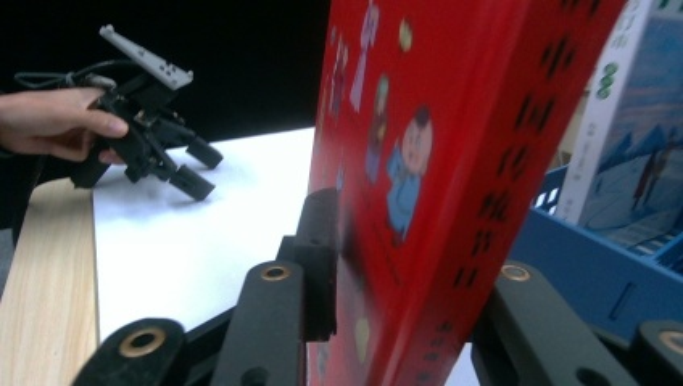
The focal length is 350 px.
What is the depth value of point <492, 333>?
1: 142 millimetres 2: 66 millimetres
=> 2
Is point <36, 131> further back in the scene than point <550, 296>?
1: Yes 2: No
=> 1
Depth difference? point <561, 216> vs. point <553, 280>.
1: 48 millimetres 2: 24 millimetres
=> 1
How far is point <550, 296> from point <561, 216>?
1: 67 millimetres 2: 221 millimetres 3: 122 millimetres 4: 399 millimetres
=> 2
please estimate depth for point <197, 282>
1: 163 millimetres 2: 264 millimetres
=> 2
